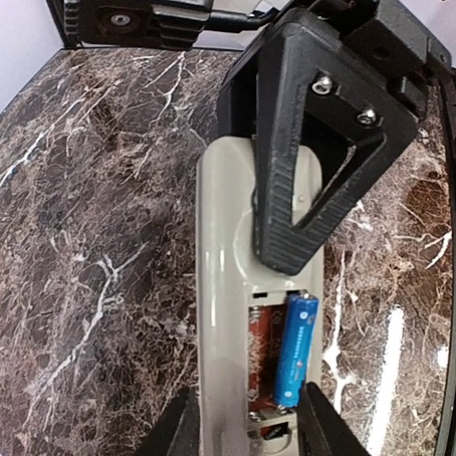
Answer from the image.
so is the blue battery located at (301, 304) left of the tool tip or what
Reply YES or NO. NO.
Determine the vertical component, in the gripper camera image, of the blue battery's offset from the gripper's pointing line. Answer in a sentence. In the eye-in-hand camera, the up/down gap between the gripper's aim and the blue battery is 1.5 centimeters up.
